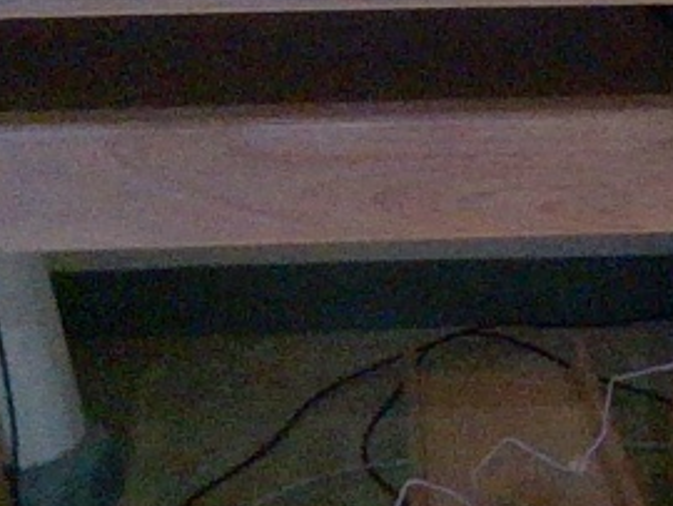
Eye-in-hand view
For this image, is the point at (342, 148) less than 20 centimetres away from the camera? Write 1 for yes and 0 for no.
0
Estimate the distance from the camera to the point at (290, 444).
118.5 centimetres.
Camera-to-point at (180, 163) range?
35.6 centimetres.
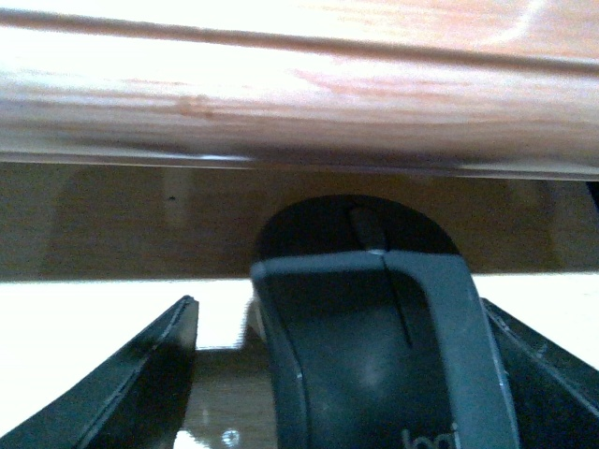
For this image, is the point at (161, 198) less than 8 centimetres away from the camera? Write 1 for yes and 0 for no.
0
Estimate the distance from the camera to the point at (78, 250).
10.8 centimetres.
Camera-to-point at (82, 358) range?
9.8 centimetres.
